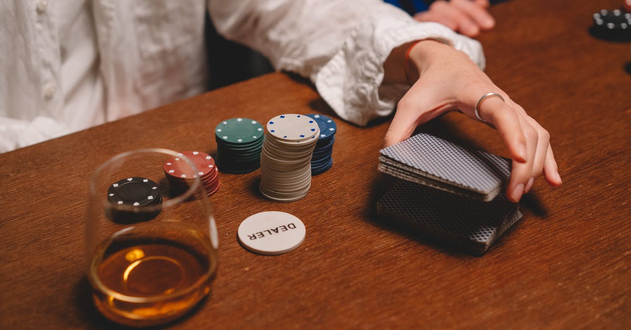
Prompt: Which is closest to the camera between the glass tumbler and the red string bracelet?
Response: Comparing the glass tumbler and the red string bracelet, the smaller distance from the camera belongs to the glass tumbler.

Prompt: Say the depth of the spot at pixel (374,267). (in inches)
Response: The camera depth at the spot at pixel (374,267) is 18.8 inches.

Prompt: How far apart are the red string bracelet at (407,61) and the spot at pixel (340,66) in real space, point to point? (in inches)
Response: The distance separating the red string bracelet at (407,61) and the spot at pixel (340,66) is roughly 2.6 inches.

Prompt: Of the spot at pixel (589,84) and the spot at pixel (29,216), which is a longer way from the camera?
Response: Between the spot at pixel (589,84) and the spot at pixel (29,216), the more distant from the lens is the spot at pixel (589,84).

